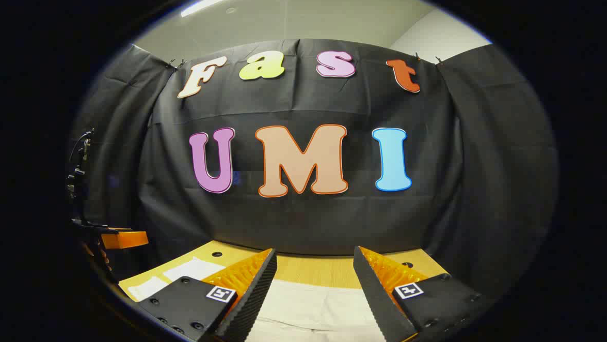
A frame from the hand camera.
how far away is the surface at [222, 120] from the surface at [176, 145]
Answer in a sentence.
The distance separating the surface at [176, 145] and the surface at [222, 120] is roughly 10.2in.
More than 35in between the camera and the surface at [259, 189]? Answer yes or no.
No
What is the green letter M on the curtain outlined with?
The M is tan, not green; its outline is orange-brown.
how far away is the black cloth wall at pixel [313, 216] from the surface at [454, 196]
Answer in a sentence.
The distance of the surface at [454, 196] from the black cloth wall at pixel [313, 216] is about 22.7in.
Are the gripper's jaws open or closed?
Open
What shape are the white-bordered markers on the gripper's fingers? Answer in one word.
Square
